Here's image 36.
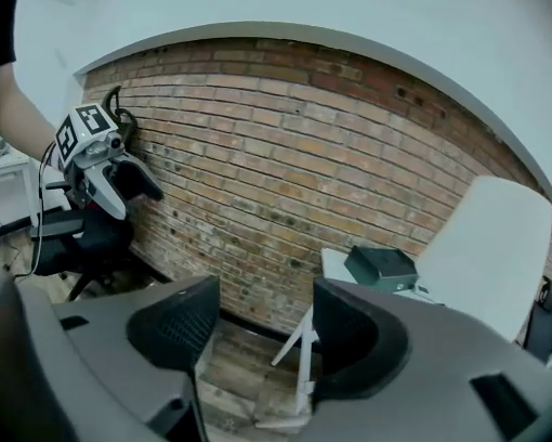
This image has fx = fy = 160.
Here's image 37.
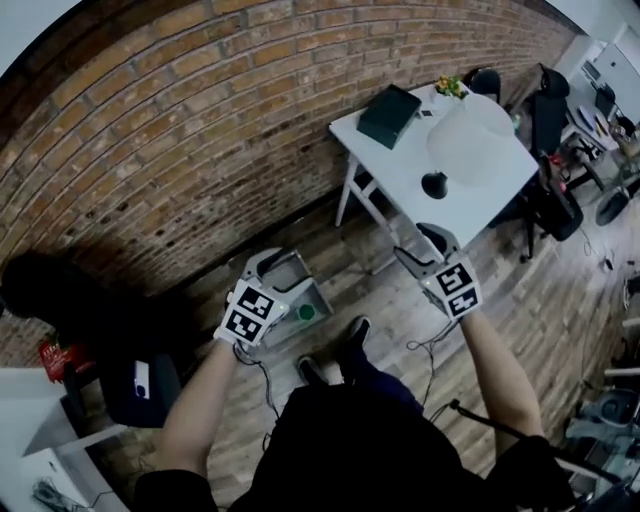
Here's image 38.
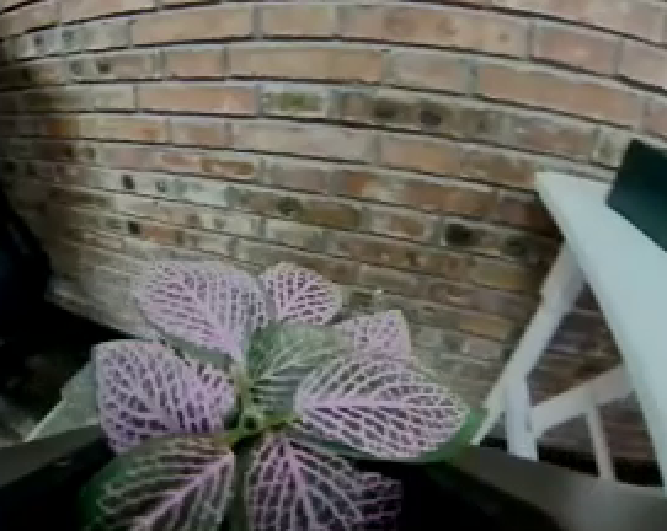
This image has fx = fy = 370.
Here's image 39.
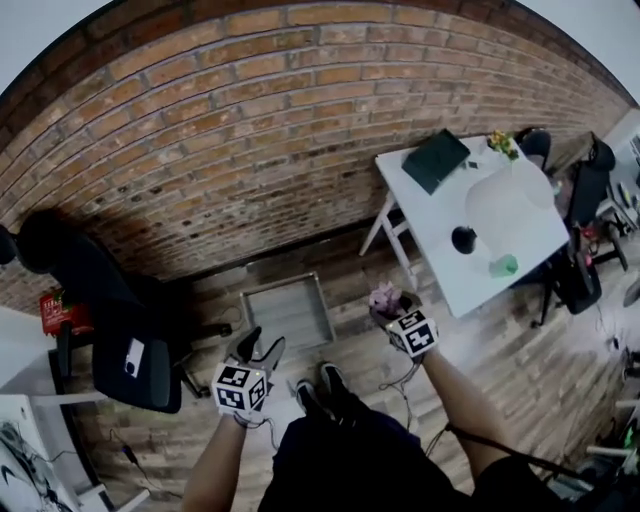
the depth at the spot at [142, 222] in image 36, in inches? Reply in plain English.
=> The z-distance from the camera to the spot at [142, 222] in image 36 is 34.4 in.
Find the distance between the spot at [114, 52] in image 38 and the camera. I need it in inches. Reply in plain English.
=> The distance from the camera to the spot at [114, 52] in image 38 is 21.0 in.
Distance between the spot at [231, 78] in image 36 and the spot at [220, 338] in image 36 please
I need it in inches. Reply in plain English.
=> As the crow flies, the spot at [231, 78] in image 36 to the spot at [220, 338] in image 36 is 52.5 in.
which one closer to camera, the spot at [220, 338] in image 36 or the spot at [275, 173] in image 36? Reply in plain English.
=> Depth-wise, of the spot at [220, 338] in image 36 and the spot at [275, 173] in image 36, the nearer is the spot at [275, 173] in image 36.
